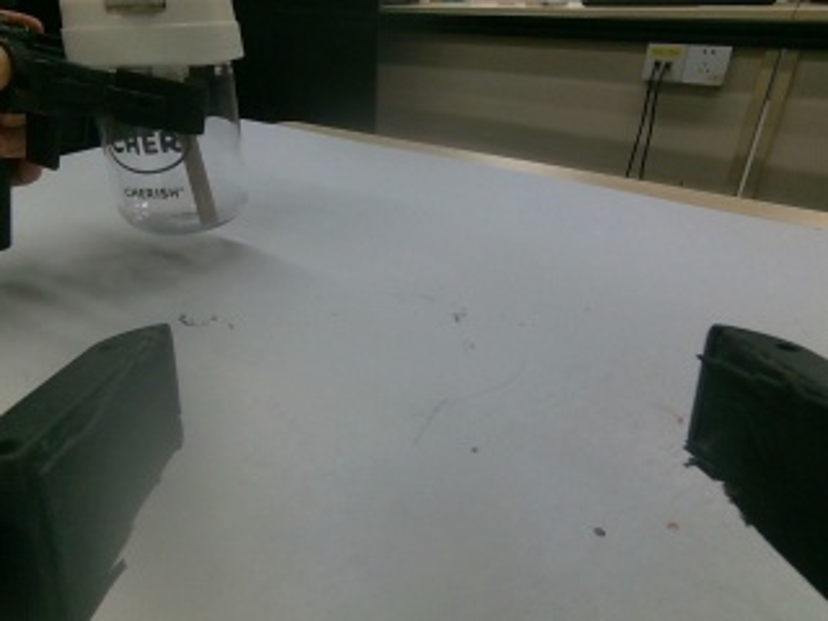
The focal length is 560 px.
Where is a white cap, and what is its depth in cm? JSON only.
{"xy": [122, 32], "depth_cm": 24.8}
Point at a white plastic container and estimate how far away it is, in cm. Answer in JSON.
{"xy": [172, 40], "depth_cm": 25.4}
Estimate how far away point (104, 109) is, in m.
0.25
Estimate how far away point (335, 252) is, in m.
0.33
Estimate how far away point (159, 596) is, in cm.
14.9
